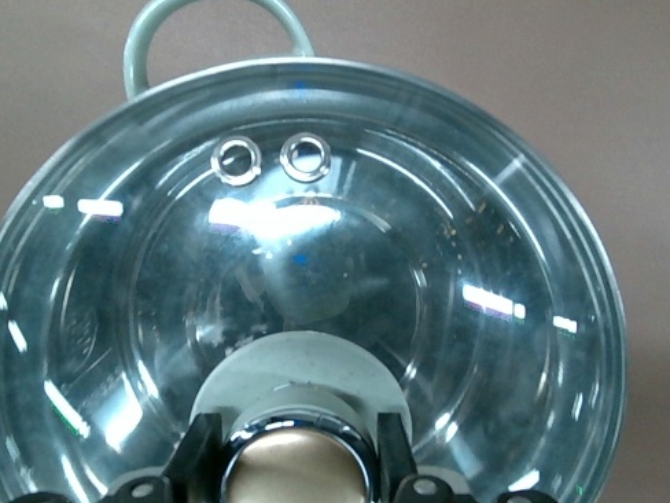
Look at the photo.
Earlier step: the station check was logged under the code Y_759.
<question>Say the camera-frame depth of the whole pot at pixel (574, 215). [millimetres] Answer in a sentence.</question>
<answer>It's roughly 192 millimeters from the lens.</answer>
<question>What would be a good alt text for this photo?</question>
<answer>A close view from above of a pot with a clear lid on a brownish surface, with dark gripper parts at the bottom edge.</answer>
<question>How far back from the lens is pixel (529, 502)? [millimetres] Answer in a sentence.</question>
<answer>I'd say 108 millimeters.</answer>
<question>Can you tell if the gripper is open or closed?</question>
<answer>Its two dark fingers are apart, on either side of the round gold-topped knob, so it looks open at least partway.</answer>
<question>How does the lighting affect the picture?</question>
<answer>Bright lights leave many white reflections and glare, and the picture looks a little soft.</answer>
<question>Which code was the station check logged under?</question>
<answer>The station check was logged under Y_759.</answer>
